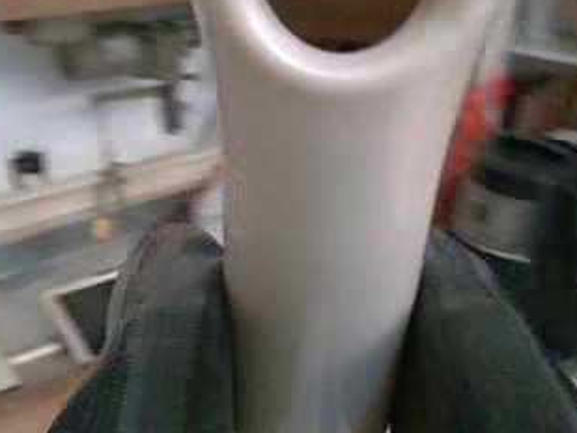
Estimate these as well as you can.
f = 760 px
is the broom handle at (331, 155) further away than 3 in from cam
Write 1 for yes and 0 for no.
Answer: 0
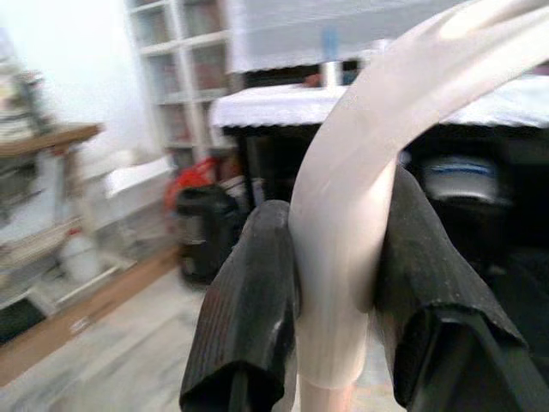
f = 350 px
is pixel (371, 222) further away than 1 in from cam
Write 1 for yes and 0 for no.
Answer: 1
